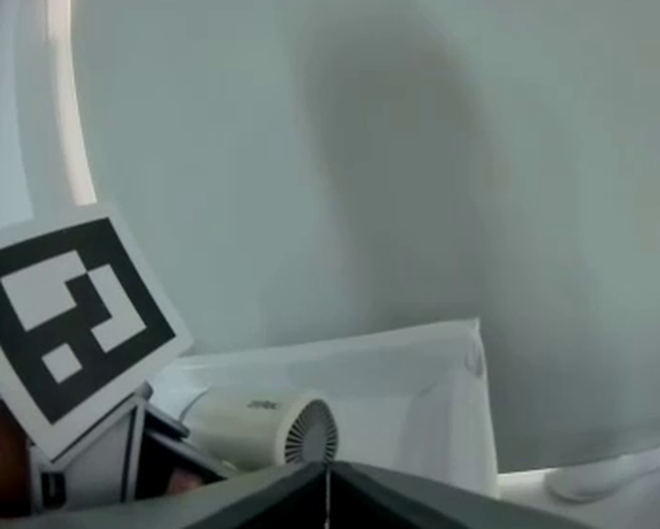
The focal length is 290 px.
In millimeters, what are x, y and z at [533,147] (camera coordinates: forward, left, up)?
(306, -246, 151)

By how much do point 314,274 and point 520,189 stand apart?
0.305 metres

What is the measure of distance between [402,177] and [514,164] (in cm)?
14.2

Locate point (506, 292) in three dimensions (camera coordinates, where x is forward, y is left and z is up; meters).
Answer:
(0.349, -0.237, -0.031)

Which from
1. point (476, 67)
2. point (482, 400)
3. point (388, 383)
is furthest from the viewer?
point (476, 67)

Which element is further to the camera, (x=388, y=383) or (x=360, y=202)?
(x=360, y=202)

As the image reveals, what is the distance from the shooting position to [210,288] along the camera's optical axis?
1.695 ft

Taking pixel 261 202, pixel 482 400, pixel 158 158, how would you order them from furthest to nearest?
pixel 158 158
pixel 261 202
pixel 482 400

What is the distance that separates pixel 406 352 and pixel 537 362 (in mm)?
268

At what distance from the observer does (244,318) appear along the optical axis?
19.80 inches

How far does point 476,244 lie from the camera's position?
353 millimetres

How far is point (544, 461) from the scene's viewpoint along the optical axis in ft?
1.182

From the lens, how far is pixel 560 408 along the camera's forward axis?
0.340 metres

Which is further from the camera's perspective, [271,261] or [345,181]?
[271,261]

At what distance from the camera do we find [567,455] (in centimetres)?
34.4

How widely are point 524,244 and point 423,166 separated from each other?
163mm

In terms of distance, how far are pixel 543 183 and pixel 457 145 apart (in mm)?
116

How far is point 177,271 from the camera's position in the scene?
0.540 metres

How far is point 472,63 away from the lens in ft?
1.017

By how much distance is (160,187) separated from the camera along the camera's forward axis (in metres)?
0.513

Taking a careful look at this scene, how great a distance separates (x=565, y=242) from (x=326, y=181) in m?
0.329

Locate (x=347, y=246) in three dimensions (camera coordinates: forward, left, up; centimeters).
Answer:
(41.1, -2.4, 2.6)

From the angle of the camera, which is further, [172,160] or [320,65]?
[172,160]
